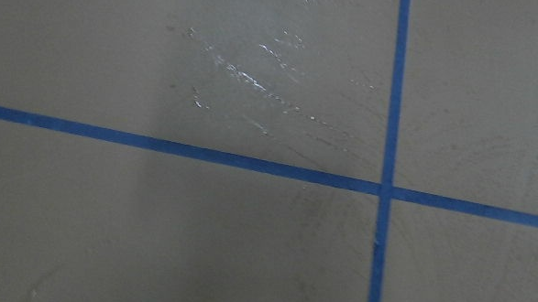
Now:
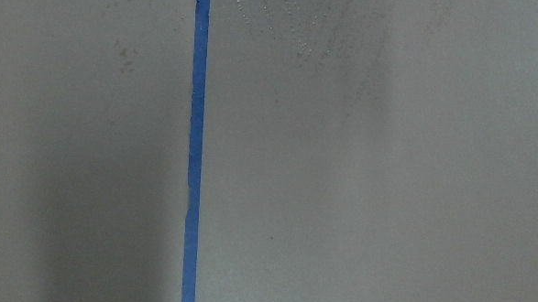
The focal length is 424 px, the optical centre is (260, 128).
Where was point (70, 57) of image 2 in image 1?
[253, 284]
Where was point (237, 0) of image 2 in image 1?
[412, 248]
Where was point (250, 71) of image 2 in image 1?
out of view
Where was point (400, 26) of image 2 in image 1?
out of view
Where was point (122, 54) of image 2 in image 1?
[303, 287]
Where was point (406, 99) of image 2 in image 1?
out of view
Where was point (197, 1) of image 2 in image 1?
[376, 244]
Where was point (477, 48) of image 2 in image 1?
out of view
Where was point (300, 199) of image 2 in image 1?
out of view
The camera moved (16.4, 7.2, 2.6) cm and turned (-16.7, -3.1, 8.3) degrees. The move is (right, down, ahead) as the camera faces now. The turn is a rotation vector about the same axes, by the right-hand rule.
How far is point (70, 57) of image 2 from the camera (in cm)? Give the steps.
In image 1: (253, 284)
Lens distortion: small
With the camera's turn undone = (253, 284) rotated by (16.7, 3.1, -8.3) degrees = (288, 152)
Disparity in x = 288 - 70 = 218 px
Pixels from centre = 288 - 260 = 28 px
Depth = (focal length * move right - pixels from centre * move ahead) / disparity = (424 * 16.4 - 28 * 2.6) / 218 = (6953.6 - 72.8) / 218 = 6880.8 / 218 = 31.6 cm
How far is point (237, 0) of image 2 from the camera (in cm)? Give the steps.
In image 1: (412, 248)
Lens distortion: small
With the camera's turn undone = (412, 248) rotated by (16.7, 3.1, -8.3) degrees = (440, 99)
Disparity in x = 440 - 237 = 203 px
Pixels from centre = 440 - 260 = 180 px
Depth = (focal length * move right - pixels from centre * move ahead) / disparity = (424 * 16.4 - 180 * 2.6) / 203 = (6953.6 - 468) / 203 = 6485.6 / 203 = 31.9 cm
